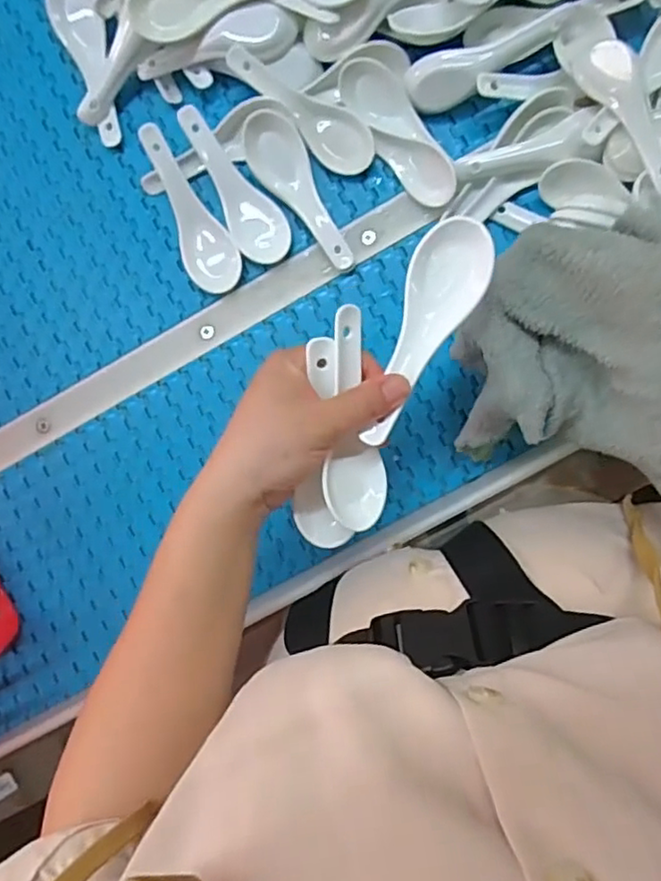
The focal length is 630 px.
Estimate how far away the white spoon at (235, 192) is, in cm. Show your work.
Edge pixels: (184, 106), (279, 262)
True size parallel to the image plane ≈ 13.9 cm
Size in the image = sqrt((279 - 184)^2 + (262 - 106)^2) = 183 px
Distance = focal length * true size / size in the image = 630 * 13.9 / 183 = 47.9 cm
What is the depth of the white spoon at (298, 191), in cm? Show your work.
Edge pixels: (264, 109), (339, 272)
True size parallel to the image plane ≈ 13.4 cm
Size in the image = sqrt((339 - 264)^2 + (272 - 109)^2) = 179 px
Distance = focal length * true size / size in the image = 630 * 13.4 / 179 = 47.2 cm
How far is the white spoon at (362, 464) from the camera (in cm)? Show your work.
Edge pixels: (337, 310), (372, 526)
True size parallel to the image plane ≈ 11.9 cm
Size in the image = sqrt((372 - 337)^2 + (526 - 310)^2) = 219 px
Distance = focal length * true size / size in the image = 630 * 11.9 / 219 = 34.2 cm
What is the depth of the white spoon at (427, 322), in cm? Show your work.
Edge pixels: (471, 218), (379, 446)
True size parallel to the image plane ≈ 13.0 cm
Size in the image = sqrt((471 - 379)^2 + (446 - 218)^2) = 246 px
Distance = focal length * true size / size in the image = 630 * 13.0 / 246 = 33.3 cm
